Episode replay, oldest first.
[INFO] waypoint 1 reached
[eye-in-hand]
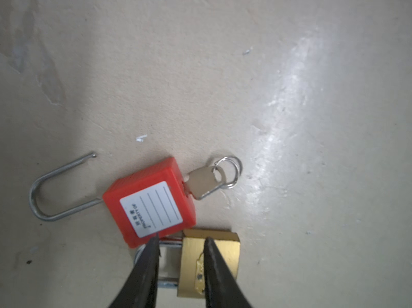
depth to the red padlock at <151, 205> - 3.9 inches
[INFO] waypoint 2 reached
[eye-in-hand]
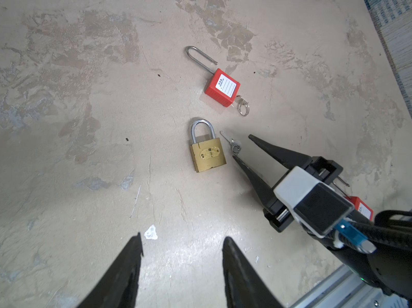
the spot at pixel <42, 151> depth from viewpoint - 7.1 inches
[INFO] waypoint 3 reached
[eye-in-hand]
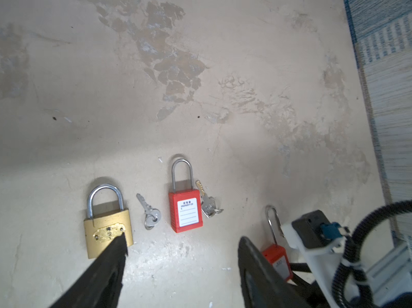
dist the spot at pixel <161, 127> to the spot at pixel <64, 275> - 7.6 inches
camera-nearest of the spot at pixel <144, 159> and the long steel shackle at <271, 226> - the spot at pixel <144, 159>
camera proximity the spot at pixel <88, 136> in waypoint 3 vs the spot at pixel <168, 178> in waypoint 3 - the spot at pixel <88, 136> in waypoint 3
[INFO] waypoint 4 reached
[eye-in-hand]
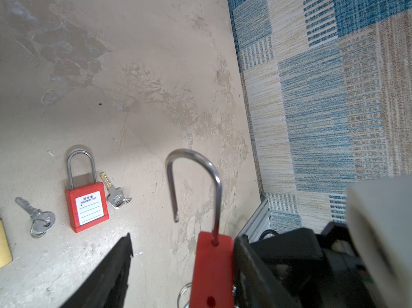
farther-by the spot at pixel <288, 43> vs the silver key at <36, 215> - 15.3 inches
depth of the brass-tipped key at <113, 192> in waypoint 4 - 9.1 inches
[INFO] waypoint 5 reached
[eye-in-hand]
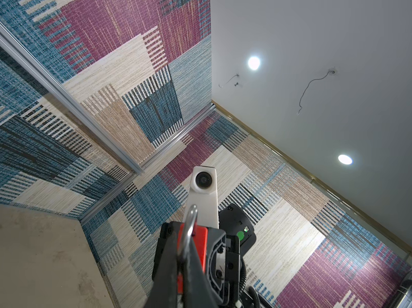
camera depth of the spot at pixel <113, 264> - 30.2 inches
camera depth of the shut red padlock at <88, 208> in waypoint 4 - 7.4 inches
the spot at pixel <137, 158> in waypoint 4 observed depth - 10.5 inches
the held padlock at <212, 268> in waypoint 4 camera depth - 3.8 inches
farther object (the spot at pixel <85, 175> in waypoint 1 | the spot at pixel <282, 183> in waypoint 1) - the spot at pixel <282, 183> in waypoint 1
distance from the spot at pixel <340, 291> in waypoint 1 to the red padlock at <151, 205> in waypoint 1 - 6.7 inches
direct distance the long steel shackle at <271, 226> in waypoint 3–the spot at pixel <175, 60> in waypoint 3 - 11.8 inches
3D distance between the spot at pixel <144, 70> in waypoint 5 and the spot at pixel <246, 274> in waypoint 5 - 32.6 inches
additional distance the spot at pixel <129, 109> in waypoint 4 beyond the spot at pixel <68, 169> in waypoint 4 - 3.0 inches
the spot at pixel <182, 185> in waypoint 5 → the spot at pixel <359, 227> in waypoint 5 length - 29.0 inches
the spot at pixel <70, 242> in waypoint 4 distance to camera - 7.4 inches
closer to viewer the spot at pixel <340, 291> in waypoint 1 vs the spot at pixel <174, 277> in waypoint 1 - the spot at pixel <174, 277> in waypoint 1
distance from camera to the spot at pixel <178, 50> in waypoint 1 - 3.9 inches
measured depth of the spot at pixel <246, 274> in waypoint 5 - 28.6 inches
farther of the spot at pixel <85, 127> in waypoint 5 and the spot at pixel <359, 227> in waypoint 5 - the spot at pixel <359, 227> in waypoint 5
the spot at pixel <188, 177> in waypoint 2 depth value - 10.0 inches
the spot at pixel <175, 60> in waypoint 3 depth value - 9.9 inches
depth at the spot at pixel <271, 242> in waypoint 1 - 5.6 inches
